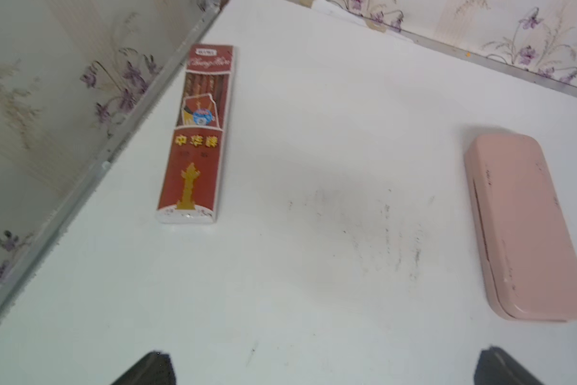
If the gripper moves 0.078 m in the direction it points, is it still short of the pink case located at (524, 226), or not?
Yes.
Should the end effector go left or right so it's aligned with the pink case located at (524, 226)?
Right.
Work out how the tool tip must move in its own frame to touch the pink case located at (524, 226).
0.173 m to the right; 0.071 m down; 0.172 m forward.
